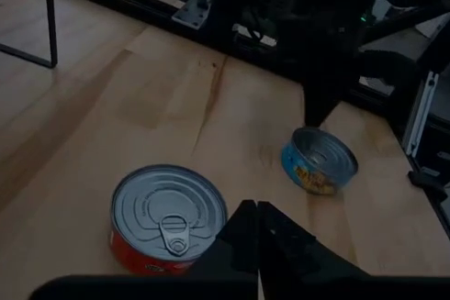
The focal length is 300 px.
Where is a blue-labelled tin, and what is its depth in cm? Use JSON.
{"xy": [319, 161], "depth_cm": 33.2}
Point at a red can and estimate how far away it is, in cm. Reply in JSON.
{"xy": [168, 214], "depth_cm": 21.3}
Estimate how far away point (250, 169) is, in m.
0.329
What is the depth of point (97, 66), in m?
0.369
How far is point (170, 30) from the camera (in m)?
0.512
